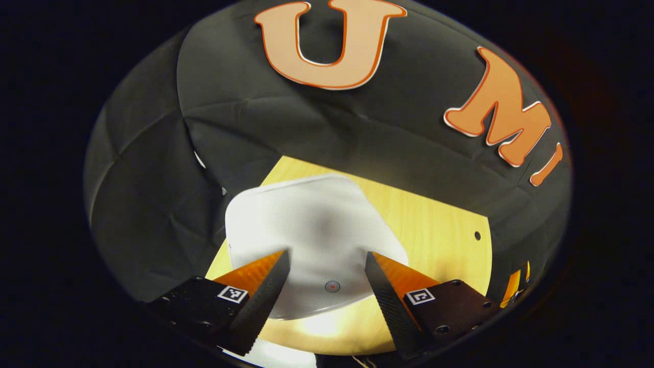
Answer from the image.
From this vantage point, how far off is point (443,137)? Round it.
It's about 33 centimeters away.
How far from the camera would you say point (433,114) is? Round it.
Its depth is about 29 centimeters.
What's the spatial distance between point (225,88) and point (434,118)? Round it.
roughly 58 centimeters
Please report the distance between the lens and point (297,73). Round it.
I'd estimate 30 centimeters.
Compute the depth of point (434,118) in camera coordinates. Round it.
About 29 centimeters from the camera.
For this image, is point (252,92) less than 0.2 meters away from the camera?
no
